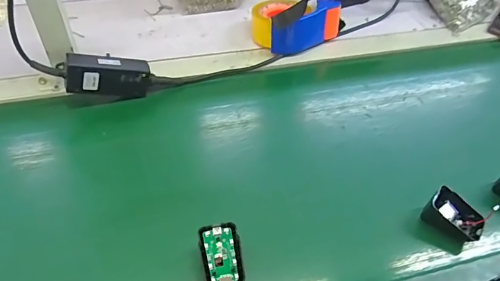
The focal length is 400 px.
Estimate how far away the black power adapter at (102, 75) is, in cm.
58.4
